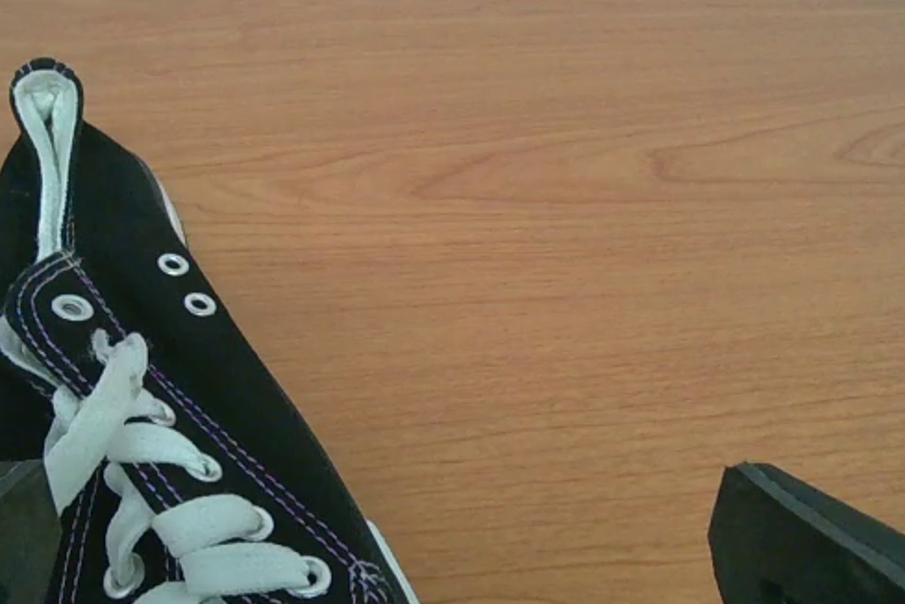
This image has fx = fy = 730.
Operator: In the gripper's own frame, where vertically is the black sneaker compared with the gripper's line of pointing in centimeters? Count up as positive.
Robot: -4.2
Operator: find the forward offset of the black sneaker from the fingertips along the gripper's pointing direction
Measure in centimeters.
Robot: 2.9
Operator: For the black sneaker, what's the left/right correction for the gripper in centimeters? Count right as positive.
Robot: -3.1
